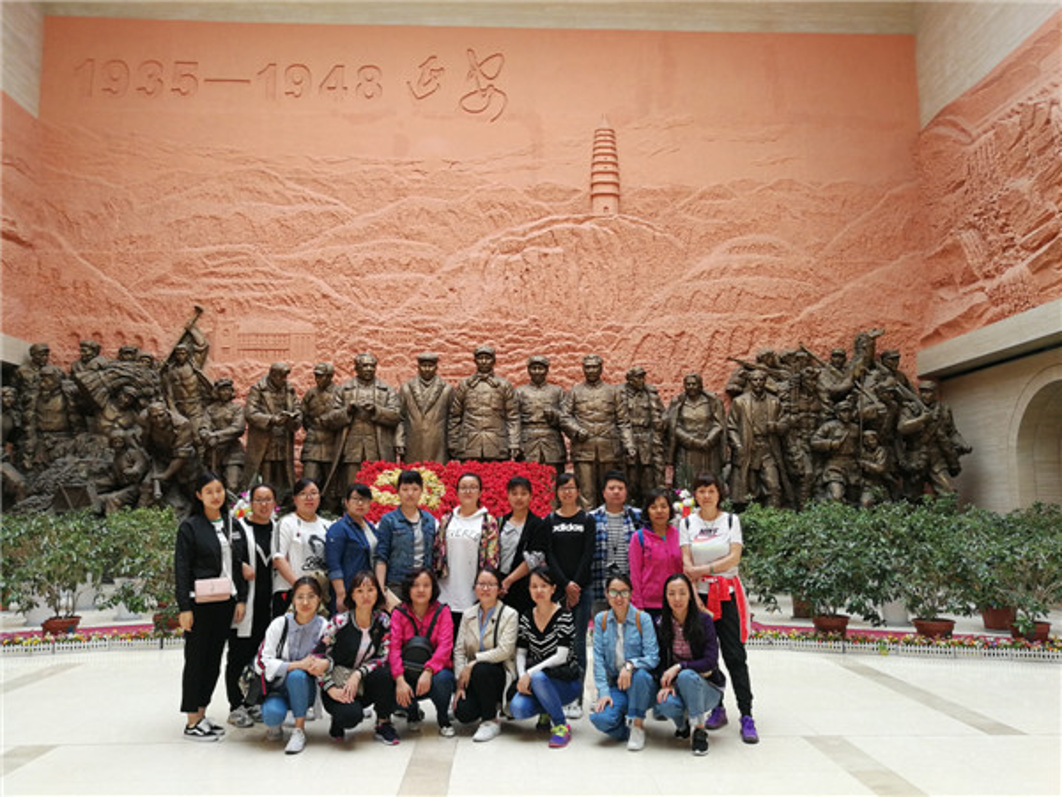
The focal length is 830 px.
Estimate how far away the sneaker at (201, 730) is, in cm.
519.6
